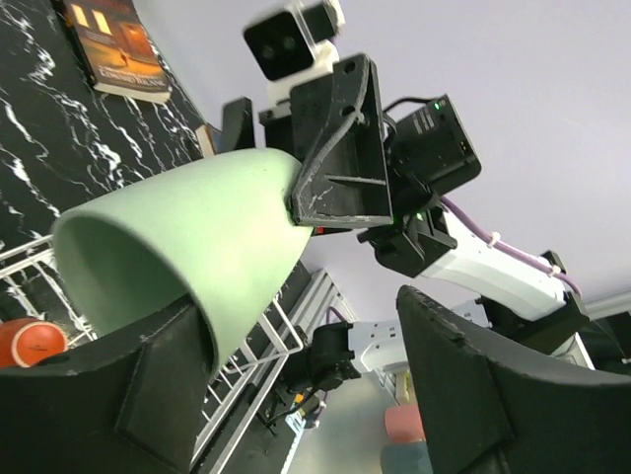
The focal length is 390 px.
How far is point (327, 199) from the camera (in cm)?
18.7
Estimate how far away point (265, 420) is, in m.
0.561
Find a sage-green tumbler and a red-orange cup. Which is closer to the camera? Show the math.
Sage-green tumbler: at (204, 229), depth ≈ 13.3 cm
Red-orange cup: at (30, 340), depth ≈ 28.5 cm
Compare the depths: 13.3 < 28.5
Closer to the camera: sage-green tumbler
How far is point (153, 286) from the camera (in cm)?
17.0
